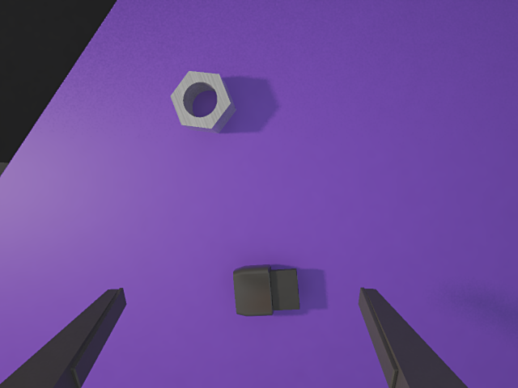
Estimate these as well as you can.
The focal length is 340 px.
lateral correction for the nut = Left.
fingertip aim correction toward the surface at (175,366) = 1.9 inches to the left and 4.0 inches down.
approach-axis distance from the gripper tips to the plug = 2.2 inches.
